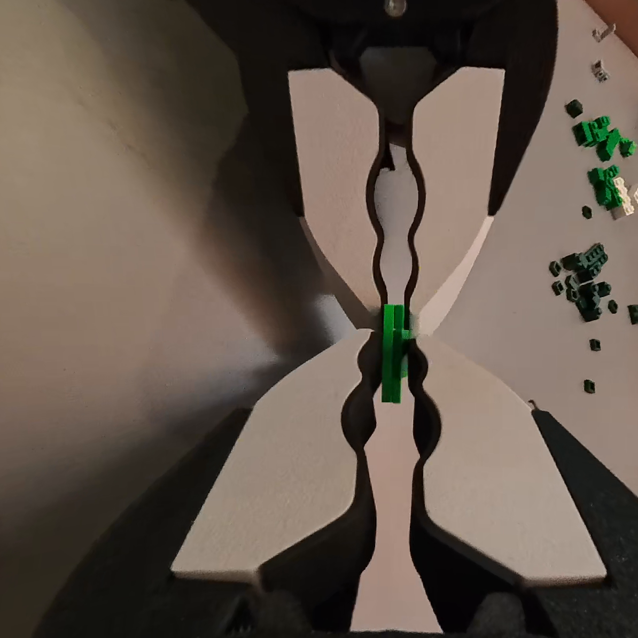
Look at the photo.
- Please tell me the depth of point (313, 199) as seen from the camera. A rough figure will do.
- roughly 6 in
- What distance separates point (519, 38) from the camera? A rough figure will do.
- roughly 5 in
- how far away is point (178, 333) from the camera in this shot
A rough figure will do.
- roughly 6 in
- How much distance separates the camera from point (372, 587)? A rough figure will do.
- roughly 6 in
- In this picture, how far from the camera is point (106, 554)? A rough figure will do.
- roughly 3 in
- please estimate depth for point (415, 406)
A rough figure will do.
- roughly 4 in
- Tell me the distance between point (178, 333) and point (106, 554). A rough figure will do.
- roughly 4 in
